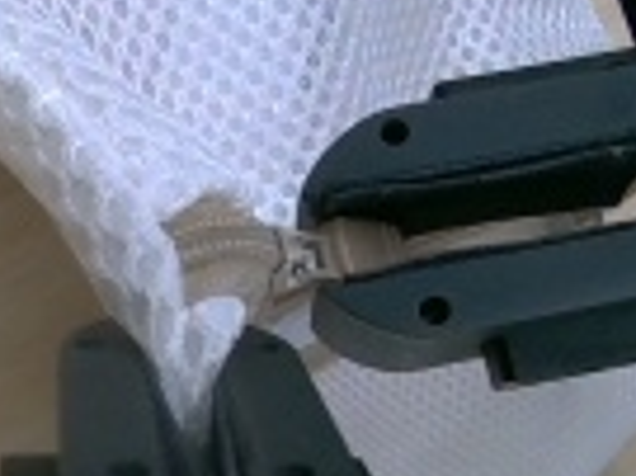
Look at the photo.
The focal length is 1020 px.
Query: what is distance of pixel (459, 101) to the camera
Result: Approx. 12.9cm
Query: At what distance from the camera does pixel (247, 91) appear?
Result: Approx. 19.7cm
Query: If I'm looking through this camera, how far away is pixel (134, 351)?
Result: Approx. 10.0cm
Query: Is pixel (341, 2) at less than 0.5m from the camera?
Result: Yes
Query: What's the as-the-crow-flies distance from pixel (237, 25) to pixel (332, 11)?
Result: Approx. 2.3cm
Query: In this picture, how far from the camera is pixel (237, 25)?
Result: Approx. 19.8cm
